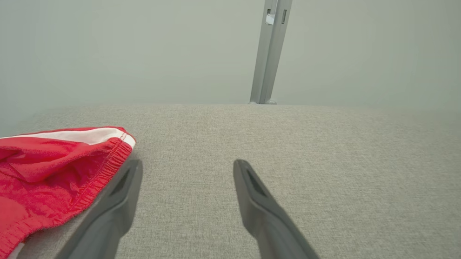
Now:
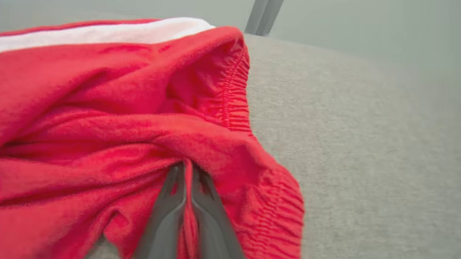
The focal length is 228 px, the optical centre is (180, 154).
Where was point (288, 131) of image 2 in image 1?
[254, 154]
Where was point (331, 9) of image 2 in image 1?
[315, 74]
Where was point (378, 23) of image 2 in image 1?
[359, 77]
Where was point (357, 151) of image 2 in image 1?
[298, 161]
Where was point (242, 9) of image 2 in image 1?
[243, 84]
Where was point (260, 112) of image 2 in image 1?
[238, 146]
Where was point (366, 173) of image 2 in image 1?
[302, 171]
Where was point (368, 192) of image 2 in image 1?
[301, 179]
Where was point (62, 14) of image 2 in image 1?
[125, 107]
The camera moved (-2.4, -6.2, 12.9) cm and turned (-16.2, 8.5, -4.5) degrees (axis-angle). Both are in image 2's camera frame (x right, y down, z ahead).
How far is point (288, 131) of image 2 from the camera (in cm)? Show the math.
Match in image 1: (254, 154)
Lens distortion: small
With the camera's turn undone = (254, 154) rotated by (16.2, -8.5, 4.5) degrees = (222, 94)
Disparity in x = 222 - 288 = -66 px
Pixels from centre = 222 - 180 = 42 px
Depth = (focal length * move right - pixels from centre * move ahead) / disparity = (228 * (-2.4) - 42 * 12.9) / (-66) = (-547.2 - 541.8) / (-66) = -1089 / (-66) = 16.5 cm
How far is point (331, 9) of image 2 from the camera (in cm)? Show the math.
Match in image 1: (315, 74)
Lens distortion: too large to triangulate
Depth: about 54.4 cm
